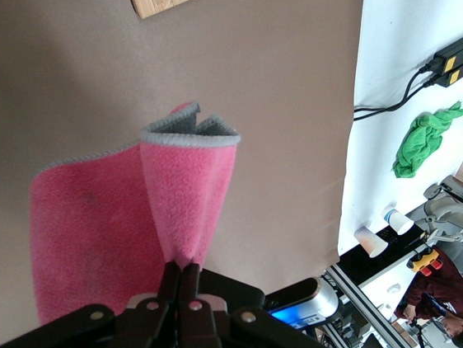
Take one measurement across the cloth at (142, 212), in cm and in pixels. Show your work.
Physical span ≈ 12.8 cm
Opposite edges: (32, 264), (231, 171)
Span in the image = √((231 - 32)² + (264 - 171)²) = 220 px
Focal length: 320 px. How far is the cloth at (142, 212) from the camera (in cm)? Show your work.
Depth = focal length × physical span / span in the image = 320 × 12.8 / 220 = 18.6 cm
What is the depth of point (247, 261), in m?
0.856
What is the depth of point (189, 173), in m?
0.155
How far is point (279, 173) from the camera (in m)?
0.684
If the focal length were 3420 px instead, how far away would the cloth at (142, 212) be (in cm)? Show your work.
Depth = focal length × physical span / span in the image = 3420 × 12.8 / 220 = 199.0 cm
